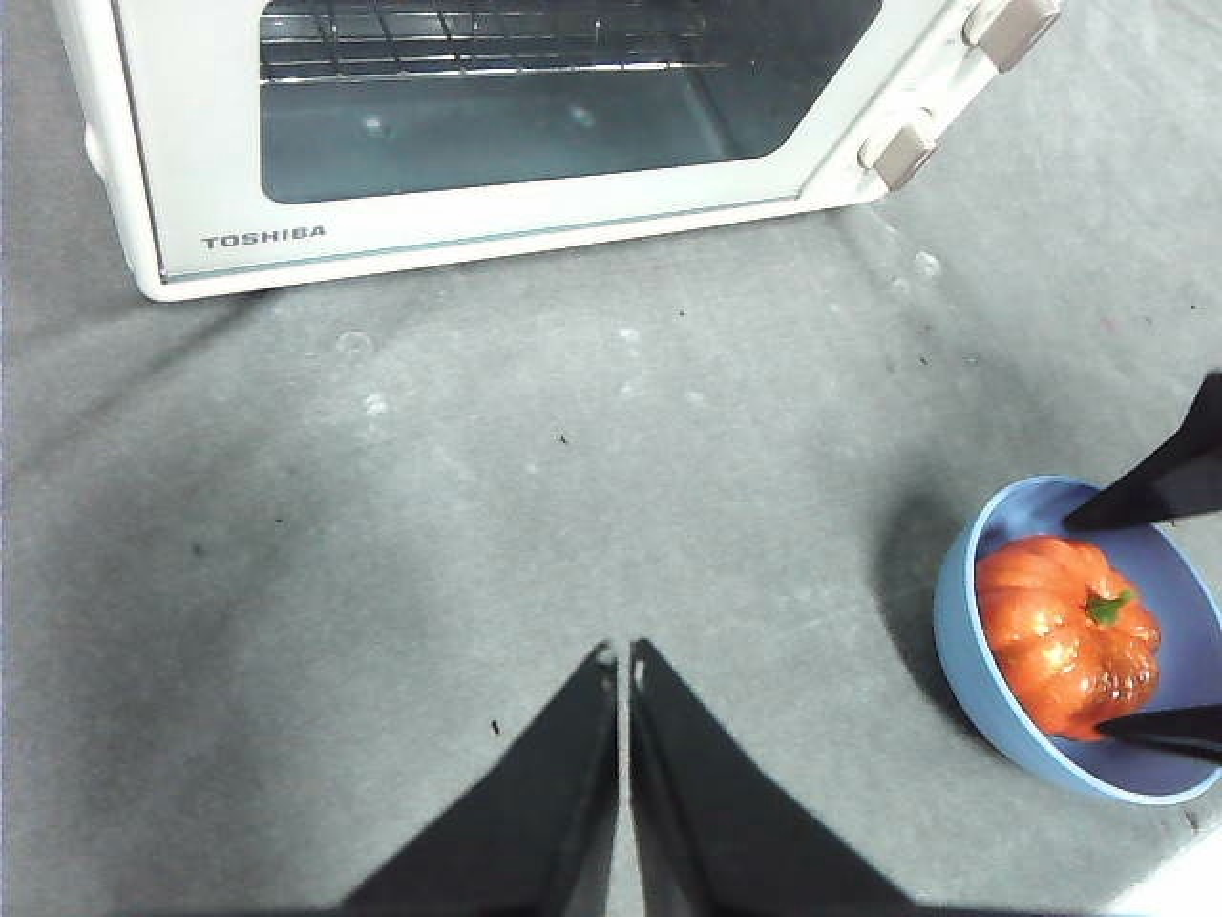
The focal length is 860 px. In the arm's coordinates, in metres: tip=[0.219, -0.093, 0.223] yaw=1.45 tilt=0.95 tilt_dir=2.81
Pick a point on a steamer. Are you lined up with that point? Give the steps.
Steamer: at (518, 134)
Going straight down, the gripper lands at: (456, 864)
Error right in the image ≈ -0.007 m (measured in the arm's xy plane; from this camera angle, the point appears right of the landing spot)
Error up in the image ≈ 0.315 m
Image right, in the arm's axes = (cos(yaw), sin(yaw)) = (cos(1.45), sin(1.45)) = (0.121, 0.993)
Image up, in the arm's axes = (-sin(yaw), cos(yaw)) = (-0.993, 0.121)
Move = error right * image right + error up * image up = -0.007 * (0.121, 0.993) + 0.315 * (-0.993, 0.121) = (-0.314, 0.031) m
Target = tip + move = (0.219, -0.093) + (-0.314, 0.031) = (-0.095, -0.062) m
Length of the move = sqrt((-0.314)^2 + 0.031^2) = 0.316 m
Lined up (within 0.02 m)? 0.316 >= 0.02, so no
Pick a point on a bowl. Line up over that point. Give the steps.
Bowl: at (993, 690)
Going straight down, the gripper lands at: (456, 864)
Error right in the image ≈ 0.192 m
Error up in the image ≈ 0.062 m
Image right, in the arm's axes = (cos(yaw), sin(yaw)) = (cos(1.45), sin(1.45)) = (0.121, 0.993)
Image up, in the arm's axes = (-sin(yaw), cos(yaw)) = (-0.993, 0.121)
Move = error right * image right + error up * image up = 0.192 * (0.121, 0.993) + 0.062 * (-0.993, 0.121) = (-0.038, 0.198) m
Target = tip + move = (0.219, -0.093) + (-0.038, 0.198) = (0.181, 0.105) m
Length of the move = sqrt((-0.038)^2 + 0.198^2) = 0.202 m
Already lined up (within 0.02 m)? 0.202 >= 0.02, so no
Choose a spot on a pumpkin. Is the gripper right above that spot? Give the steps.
Pumpkin: at (1068, 637)
Going straight down, the gripper lands at: (456, 864)
Error right in the image ≈ 0.226 m
Error up in the image ≈ 0.084 m
Image right, in the arm's axes = (cos(yaw), sin(yaw)) = (cos(1.45), sin(1.45)) = (0.121, 0.993)
Image up, in the arm's axes = (-sin(yaw), cos(yaw)) = (-0.993, 0.121)
Move = error right * image right + error up * image up = 0.226 * (0.121, 0.993) + 0.084 * (-0.993, 0.121) = (-0.056, 0.235) m
Target = tip + move = (0.219, -0.093) + (-0.056, 0.235) = (0.163, 0.142) m
Length of the move = sqrt((-0.056)^2 + 0.235^2) = 0.242 m
Lined up (within 0.02 m)? 0.242 >= 0.02, so no
